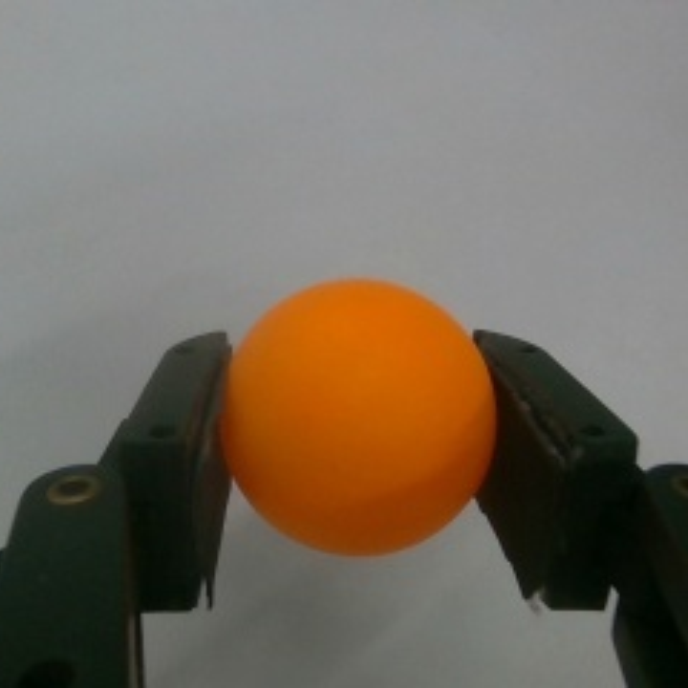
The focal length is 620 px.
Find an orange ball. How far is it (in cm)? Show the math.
Pixel: (359, 408)
Opposite edges: (223, 400), (494, 434)
Span in pixels = sqrt((494 - 223)^2 + (434 - 400)^2) = 273 px
True span: about 3.3 cm
Depth = focal length * true span / span in pixels = 620 * 3.3 / 273 = 7.5 cm
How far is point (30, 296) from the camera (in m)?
0.165
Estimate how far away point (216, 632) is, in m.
0.136
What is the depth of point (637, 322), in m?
0.206
